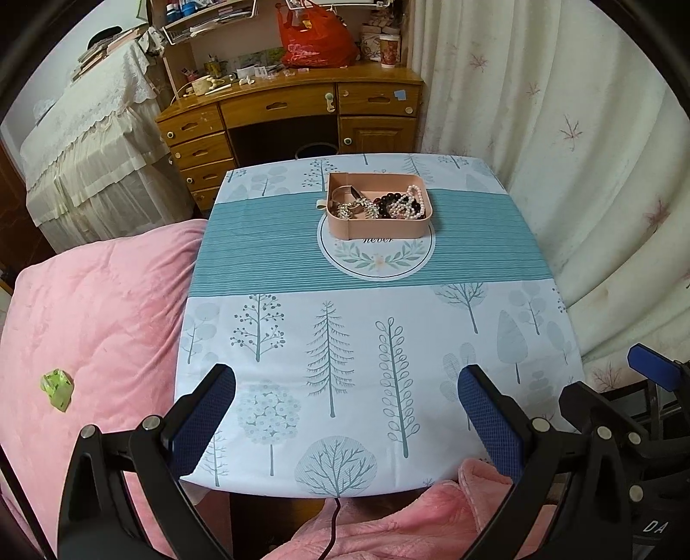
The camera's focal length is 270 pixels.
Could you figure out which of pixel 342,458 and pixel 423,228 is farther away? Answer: My answer is pixel 423,228.
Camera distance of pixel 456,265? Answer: Depth: 16 inches.
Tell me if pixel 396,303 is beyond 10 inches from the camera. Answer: Yep.
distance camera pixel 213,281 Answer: It's about 16 inches away.
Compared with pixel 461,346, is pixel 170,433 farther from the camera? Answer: Nope.
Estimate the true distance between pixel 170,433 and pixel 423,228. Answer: I'd say 17 inches.
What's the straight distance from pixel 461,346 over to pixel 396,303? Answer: Roughly 5 inches in a straight line.
